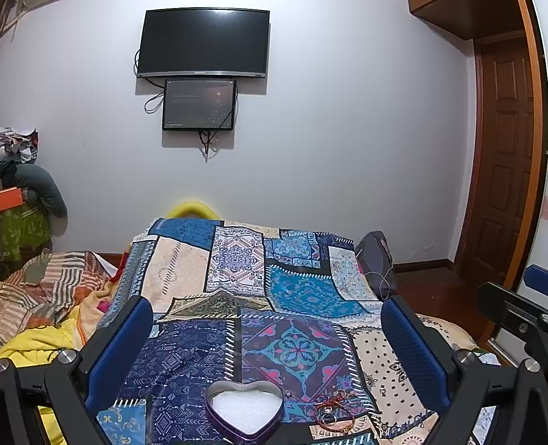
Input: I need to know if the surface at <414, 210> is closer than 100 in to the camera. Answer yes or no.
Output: yes
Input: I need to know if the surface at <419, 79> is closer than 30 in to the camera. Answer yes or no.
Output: no
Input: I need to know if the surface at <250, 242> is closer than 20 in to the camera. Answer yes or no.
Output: no
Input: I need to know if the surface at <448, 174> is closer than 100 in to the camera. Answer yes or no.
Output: yes
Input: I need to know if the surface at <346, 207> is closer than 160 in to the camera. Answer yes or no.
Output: yes
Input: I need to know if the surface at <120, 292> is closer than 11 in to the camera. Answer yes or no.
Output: no
